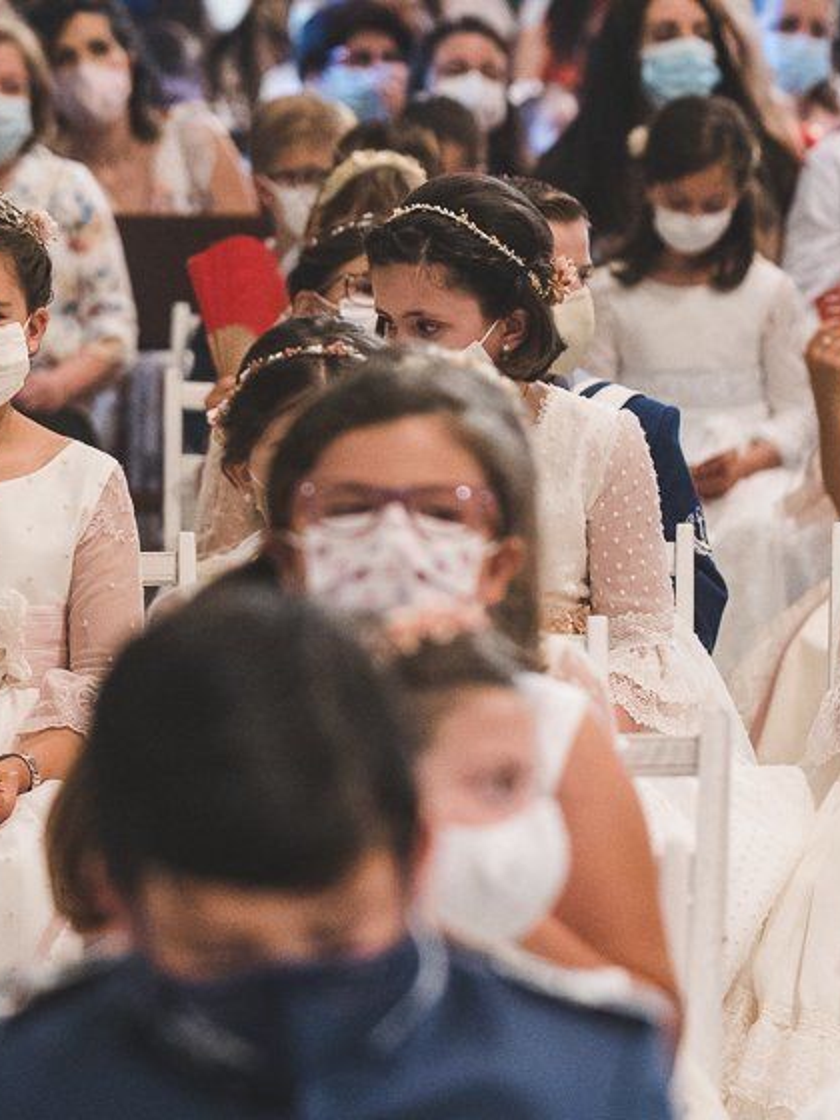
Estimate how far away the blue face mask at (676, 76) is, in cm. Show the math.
Endpoints: (640, 80), (718, 62)
Physical size ≈ 19.8 cm
Apparent size = √((718 - 640)² + (80 - 62)²) = 80 px
Focal length ≈ 4740 px
Distance from the camera = focal length · physical size / apparent size = 4740 · 19.8 / 80 = 1173.2 cm
